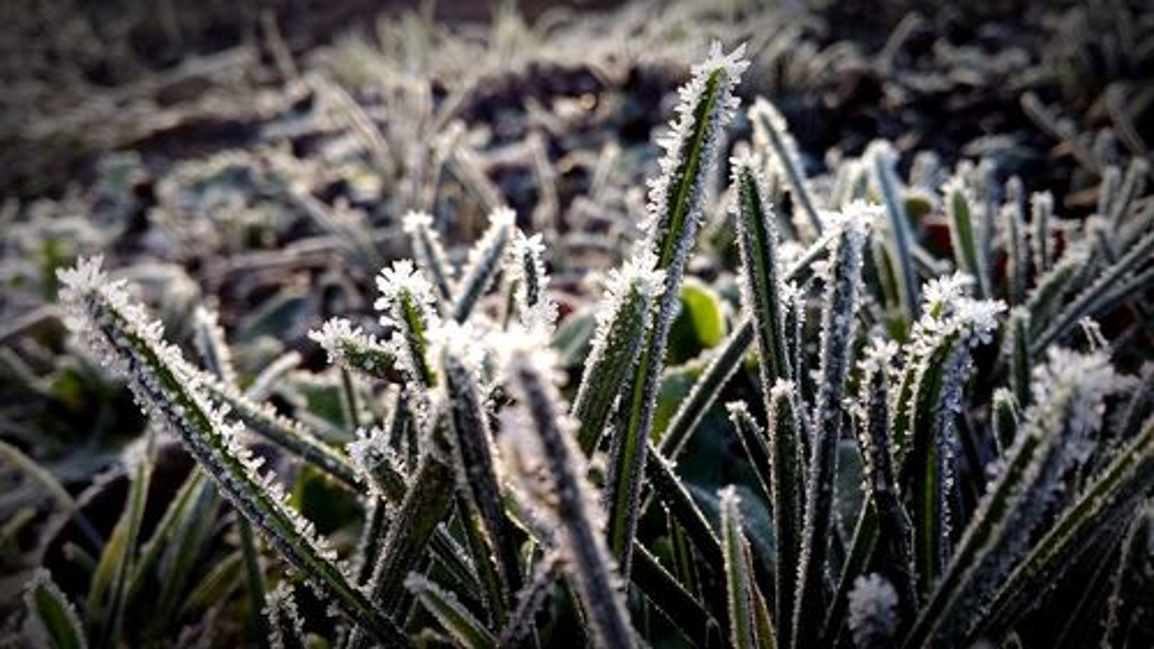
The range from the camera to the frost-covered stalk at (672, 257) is 14 cm.
